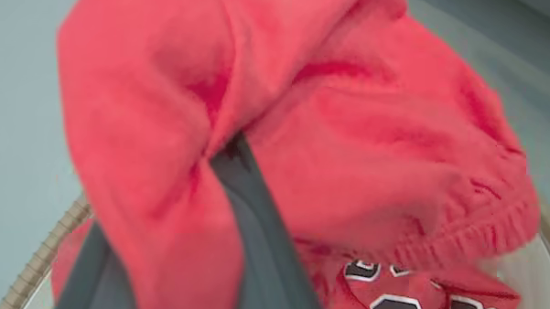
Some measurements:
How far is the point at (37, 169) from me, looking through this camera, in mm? Around 389 mm.
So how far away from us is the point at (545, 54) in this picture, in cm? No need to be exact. 45 cm, roughly.
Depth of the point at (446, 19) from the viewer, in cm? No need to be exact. Looks like 46 cm.
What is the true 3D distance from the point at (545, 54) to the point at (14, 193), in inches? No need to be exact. Looks like 20 in.
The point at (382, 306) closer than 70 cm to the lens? Yes
